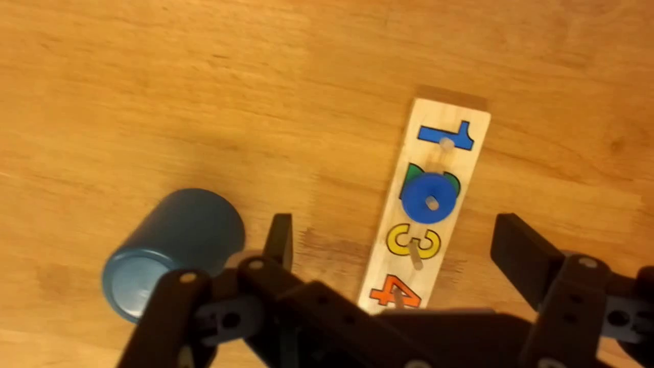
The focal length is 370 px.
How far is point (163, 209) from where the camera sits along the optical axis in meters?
0.266

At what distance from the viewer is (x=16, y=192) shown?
310 mm

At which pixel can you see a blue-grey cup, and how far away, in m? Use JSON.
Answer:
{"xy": [189, 230], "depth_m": 0.243}

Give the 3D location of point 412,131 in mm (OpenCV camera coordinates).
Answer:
(61, -39, 272)

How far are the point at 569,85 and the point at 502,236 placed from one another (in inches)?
6.73

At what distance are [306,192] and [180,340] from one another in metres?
0.214

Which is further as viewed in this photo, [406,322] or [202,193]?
[202,193]

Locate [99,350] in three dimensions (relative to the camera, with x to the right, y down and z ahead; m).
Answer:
(-0.214, 0.155, 0.351)

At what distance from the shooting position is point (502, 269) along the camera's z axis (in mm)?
155

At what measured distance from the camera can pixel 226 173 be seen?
0.967ft

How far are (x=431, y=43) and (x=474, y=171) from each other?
9.9 centimetres

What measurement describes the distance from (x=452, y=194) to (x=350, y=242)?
89mm

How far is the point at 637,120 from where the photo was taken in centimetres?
26.6

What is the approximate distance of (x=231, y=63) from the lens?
27.1cm

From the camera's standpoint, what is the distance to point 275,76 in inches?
10.72

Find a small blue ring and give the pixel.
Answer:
(416,206)

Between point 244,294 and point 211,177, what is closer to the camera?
point 244,294

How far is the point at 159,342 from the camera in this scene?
82 millimetres

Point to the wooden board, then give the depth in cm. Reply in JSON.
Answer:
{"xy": [442, 109], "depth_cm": 26.7}

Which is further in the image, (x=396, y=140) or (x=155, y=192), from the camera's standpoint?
(x=155, y=192)
